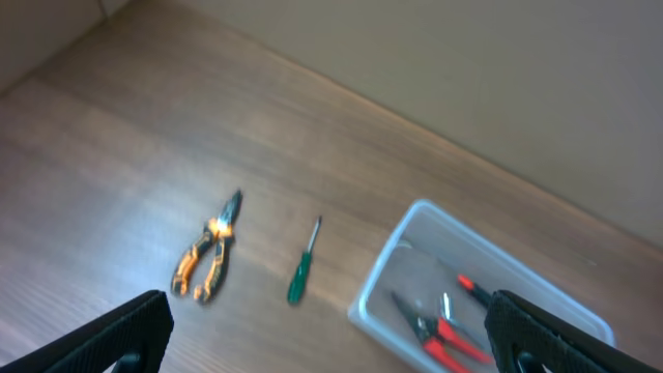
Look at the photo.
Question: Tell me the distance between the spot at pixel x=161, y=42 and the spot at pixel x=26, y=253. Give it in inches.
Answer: Estimated: 15.9 inches.

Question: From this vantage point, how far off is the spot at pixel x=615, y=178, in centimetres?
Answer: Around 57.9 centimetres.

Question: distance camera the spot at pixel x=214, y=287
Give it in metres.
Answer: Roughly 0.439 metres.

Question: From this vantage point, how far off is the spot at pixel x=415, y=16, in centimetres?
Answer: About 50.0 centimetres.

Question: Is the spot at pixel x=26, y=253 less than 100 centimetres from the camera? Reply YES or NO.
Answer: YES

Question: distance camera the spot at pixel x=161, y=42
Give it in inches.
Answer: I'd estimate 23.9 inches.

